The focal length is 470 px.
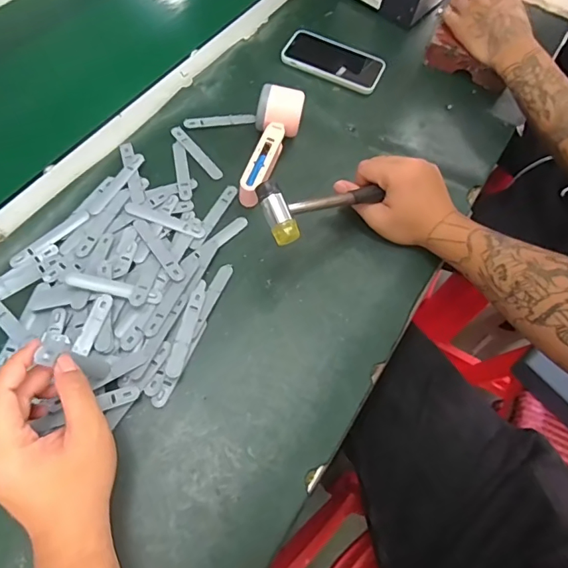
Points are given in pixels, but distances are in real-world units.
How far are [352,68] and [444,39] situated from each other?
0.14m

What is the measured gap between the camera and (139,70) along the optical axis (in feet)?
3.55

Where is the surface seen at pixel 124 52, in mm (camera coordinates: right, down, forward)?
(-378, -547, 1047)

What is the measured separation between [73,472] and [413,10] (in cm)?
75.8

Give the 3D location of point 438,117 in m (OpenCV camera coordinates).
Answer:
(0.218, -0.238, 0.656)

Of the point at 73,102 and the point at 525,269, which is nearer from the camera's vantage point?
the point at 525,269

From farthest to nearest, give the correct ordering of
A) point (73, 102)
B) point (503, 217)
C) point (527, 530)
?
point (73, 102) > point (503, 217) > point (527, 530)

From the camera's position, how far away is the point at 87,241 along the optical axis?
49.9 cm

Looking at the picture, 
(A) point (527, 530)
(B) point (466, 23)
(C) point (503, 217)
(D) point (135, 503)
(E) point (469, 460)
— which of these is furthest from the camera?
(C) point (503, 217)

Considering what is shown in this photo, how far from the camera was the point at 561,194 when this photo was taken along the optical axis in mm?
774

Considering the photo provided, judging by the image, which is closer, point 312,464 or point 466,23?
point 312,464

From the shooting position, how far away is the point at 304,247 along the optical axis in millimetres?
535

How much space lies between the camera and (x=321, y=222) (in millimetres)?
547

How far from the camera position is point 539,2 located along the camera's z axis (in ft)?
2.67

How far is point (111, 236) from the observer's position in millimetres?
507

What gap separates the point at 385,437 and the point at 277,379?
0.18 meters

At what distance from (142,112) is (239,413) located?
0.40 metres

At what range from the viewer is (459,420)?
1.837 feet

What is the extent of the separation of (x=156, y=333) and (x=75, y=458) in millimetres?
147

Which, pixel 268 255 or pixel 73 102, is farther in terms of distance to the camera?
pixel 73 102

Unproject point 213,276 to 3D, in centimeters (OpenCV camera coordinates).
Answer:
(-7.8, -0.9, 50.6)

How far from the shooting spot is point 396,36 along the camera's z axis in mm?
731

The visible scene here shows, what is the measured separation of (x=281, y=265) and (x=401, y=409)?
0.23 metres
